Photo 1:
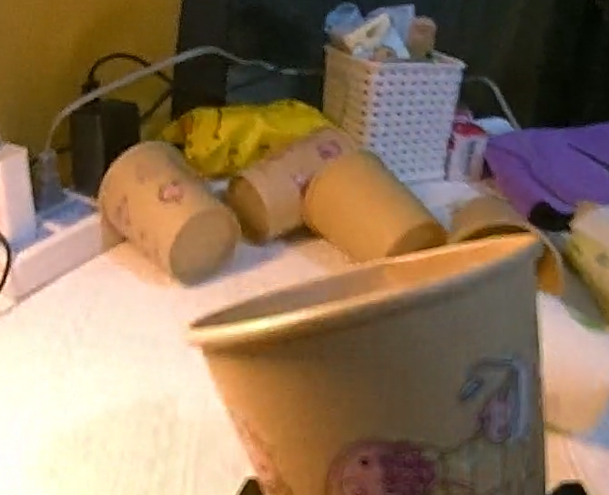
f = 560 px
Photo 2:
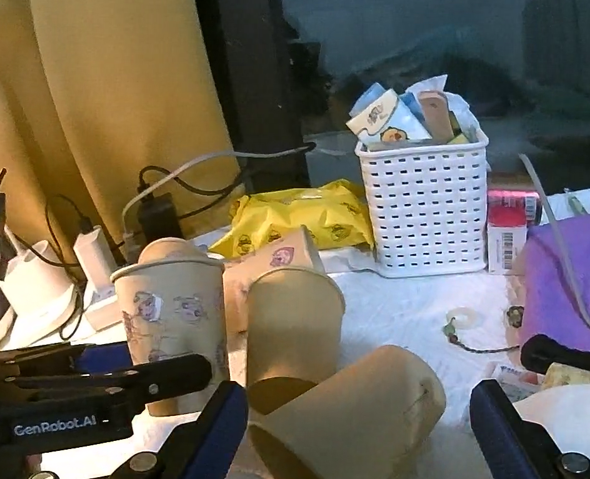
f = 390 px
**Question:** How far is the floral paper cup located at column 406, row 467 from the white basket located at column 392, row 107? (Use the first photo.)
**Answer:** The direct distance between the floral paper cup located at column 406, row 467 and the white basket located at column 392, row 107 works out to 41.4 cm.

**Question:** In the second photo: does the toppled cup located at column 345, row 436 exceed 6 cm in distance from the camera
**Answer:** yes

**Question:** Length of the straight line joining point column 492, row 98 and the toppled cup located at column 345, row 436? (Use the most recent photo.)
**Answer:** Measured in 3D, the distance from point column 492, row 98 to the toppled cup located at column 345, row 436 is 46.6 cm.

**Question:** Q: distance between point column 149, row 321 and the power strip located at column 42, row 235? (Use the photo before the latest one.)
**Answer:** The Euclidean distance from point column 149, row 321 to the power strip located at column 42, row 235 measures 10.8 cm.

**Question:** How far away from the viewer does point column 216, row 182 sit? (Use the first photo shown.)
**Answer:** In camera coordinates, point column 216, row 182 has a depth of 44.6 cm.

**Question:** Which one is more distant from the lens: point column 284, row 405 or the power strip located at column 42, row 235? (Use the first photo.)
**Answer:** Depth comparison of point column 284, row 405 and the power strip located at column 42, row 235: the farther is the power strip located at column 42, row 235.

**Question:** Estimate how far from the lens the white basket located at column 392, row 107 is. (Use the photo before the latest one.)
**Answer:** Seen from the camera, the white basket located at column 392, row 107 lies at a depth of 45.9 cm.

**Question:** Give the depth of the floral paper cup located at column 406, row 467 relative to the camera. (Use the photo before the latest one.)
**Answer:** The depth of the floral paper cup located at column 406, row 467 is 7.9 cm.

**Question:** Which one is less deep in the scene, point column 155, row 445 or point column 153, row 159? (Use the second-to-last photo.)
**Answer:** For point column 155, row 445 versus point column 153, row 159, closer to the camera is point column 155, row 445.

